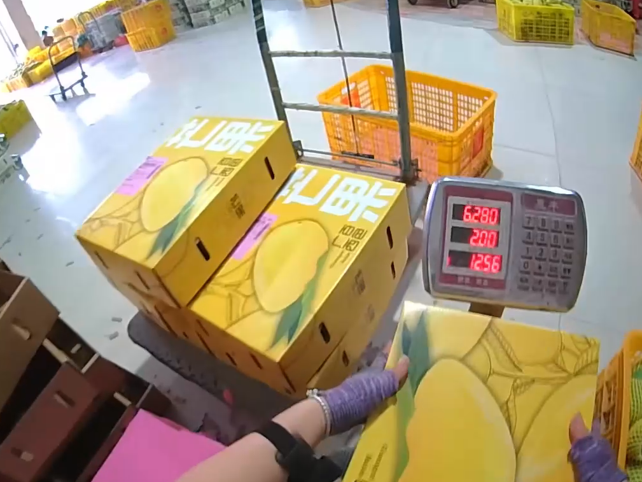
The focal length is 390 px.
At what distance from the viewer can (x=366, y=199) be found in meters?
0.77

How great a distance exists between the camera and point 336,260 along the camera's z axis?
67.4 centimetres

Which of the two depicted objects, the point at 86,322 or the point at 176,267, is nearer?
the point at 176,267

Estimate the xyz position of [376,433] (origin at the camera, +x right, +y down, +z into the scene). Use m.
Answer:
(0.070, 0.214, 0.403)

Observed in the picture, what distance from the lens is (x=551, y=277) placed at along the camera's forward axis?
0.47m

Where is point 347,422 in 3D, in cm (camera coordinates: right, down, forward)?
(3.5, 19.6, 39.6)

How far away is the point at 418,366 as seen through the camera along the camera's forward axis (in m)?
0.44

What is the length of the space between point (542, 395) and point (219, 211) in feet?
1.95

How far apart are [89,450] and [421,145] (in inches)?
50.71

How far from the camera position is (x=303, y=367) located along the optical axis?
62.5 cm

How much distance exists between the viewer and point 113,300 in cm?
130.1

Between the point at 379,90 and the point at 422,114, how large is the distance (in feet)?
0.72

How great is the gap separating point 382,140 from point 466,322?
99.8cm

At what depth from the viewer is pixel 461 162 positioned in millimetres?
1209

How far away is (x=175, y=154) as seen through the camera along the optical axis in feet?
2.66

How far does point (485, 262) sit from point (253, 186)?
461mm

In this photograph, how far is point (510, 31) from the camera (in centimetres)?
228.1

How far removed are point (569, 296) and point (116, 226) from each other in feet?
2.56

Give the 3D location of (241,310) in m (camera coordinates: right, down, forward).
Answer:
(-0.133, 0.117, 0.645)
